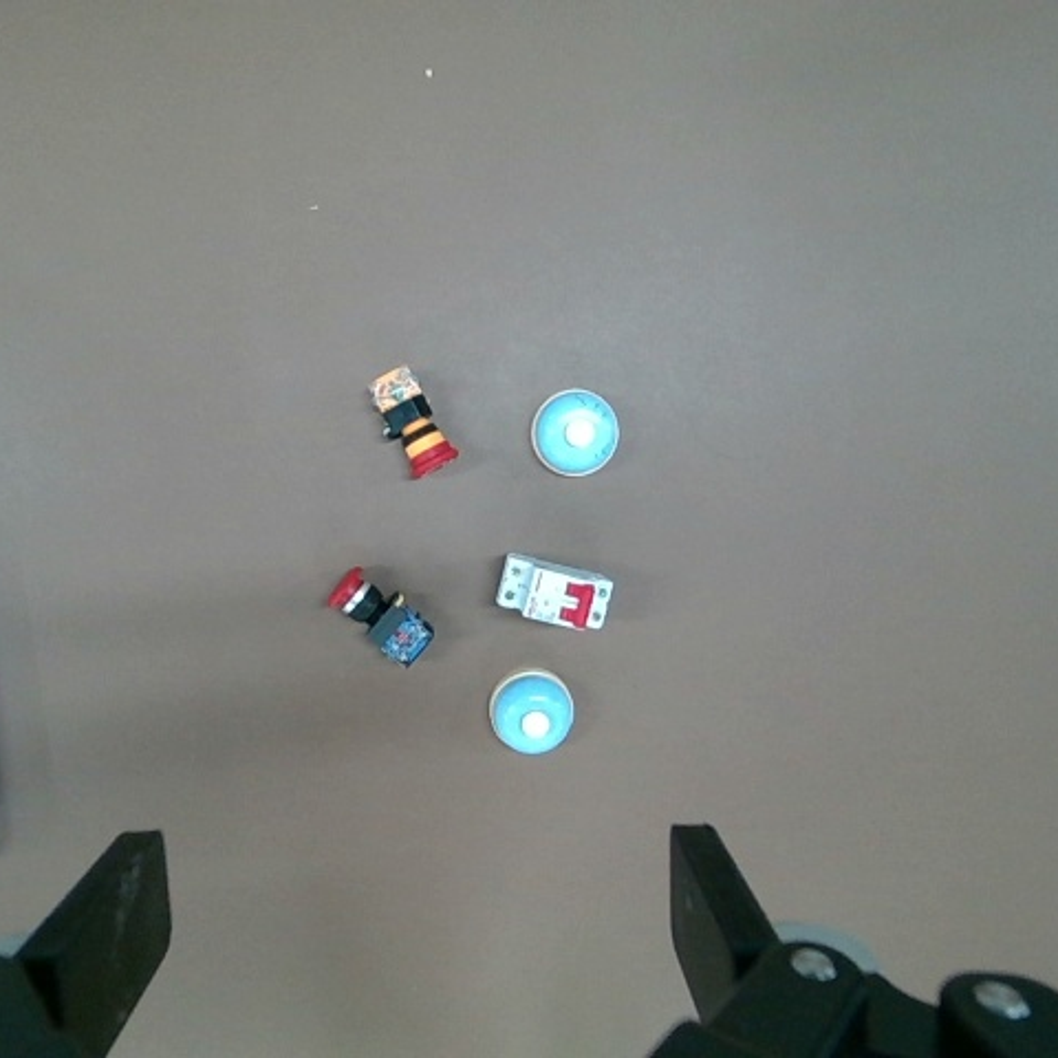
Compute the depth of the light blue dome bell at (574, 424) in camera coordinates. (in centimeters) 60.5 cm
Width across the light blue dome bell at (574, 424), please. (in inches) 2.4 in
